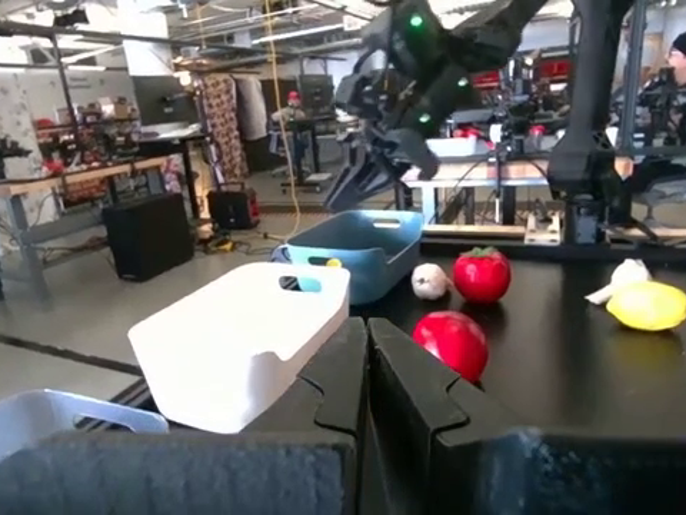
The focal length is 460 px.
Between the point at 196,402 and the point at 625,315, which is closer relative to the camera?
the point at 196,402

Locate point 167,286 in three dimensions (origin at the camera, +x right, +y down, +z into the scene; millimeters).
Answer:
(-1233, 206, 3204)

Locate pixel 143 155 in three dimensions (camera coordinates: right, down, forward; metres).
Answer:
(-1.652, -0.845, 3.765)

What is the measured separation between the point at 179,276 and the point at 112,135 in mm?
1371

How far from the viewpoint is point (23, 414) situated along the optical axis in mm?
297

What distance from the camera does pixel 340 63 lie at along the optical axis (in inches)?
190.76

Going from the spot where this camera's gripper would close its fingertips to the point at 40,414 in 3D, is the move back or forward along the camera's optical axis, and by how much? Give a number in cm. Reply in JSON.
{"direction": "forward", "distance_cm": 19.1}

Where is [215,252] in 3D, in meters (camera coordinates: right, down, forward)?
(-1.090, -0.043, 3.897)

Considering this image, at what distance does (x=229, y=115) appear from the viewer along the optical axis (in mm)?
4778

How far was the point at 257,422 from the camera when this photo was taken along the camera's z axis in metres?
0.06

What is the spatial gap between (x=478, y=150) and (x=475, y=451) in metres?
1.91

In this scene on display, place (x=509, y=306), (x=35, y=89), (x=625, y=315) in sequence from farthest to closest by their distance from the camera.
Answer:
(x=35, y=89), (x=509, y=306), (x=625, y=315)

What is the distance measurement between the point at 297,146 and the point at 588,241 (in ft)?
15.01

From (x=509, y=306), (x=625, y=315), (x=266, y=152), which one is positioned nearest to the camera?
(x=625, y=315)

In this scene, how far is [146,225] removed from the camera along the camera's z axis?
338.4cm

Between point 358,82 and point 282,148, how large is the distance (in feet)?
15.41

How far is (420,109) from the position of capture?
1.614 ft

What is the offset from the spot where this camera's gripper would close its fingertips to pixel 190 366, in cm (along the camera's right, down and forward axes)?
(-12.5, 6.5, 24.7)

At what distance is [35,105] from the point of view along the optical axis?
3.93 meters

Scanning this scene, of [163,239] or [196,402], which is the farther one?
[163,239]

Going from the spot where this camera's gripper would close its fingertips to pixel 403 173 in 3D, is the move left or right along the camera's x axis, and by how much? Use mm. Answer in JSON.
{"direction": "right", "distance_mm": 57}

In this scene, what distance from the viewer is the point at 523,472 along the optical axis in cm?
3.9

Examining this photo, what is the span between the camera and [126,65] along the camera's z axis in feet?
14.88

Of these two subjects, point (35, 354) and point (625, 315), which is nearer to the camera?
point (625, 315)

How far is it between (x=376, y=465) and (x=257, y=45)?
519.4 cm

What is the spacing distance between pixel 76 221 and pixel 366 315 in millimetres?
3488

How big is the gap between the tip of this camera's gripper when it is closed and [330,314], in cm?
33.1
